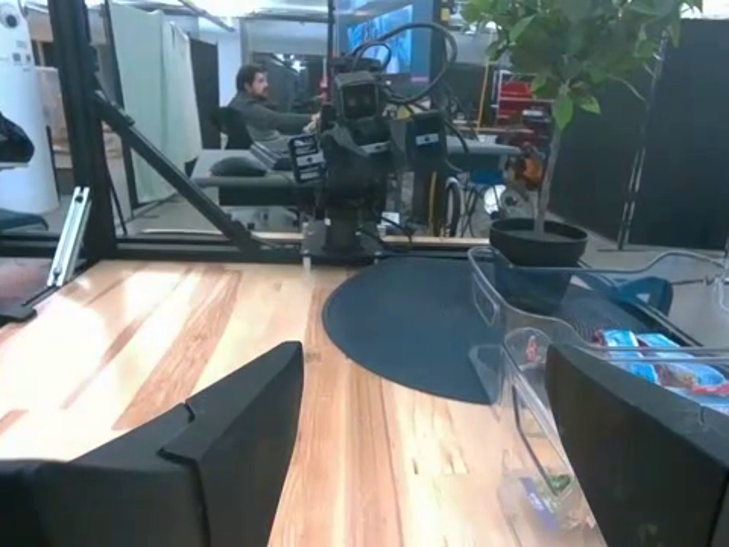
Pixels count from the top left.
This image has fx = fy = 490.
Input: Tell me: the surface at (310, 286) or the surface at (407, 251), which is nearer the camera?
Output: surface at (310, 286)
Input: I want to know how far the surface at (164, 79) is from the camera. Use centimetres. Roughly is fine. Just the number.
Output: 478
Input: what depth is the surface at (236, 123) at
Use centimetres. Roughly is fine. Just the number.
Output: 350
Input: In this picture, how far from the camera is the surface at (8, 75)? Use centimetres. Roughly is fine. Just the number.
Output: 376
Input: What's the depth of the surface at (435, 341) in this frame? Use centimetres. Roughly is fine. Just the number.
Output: 53
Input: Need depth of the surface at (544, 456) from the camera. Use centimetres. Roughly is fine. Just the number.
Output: 37
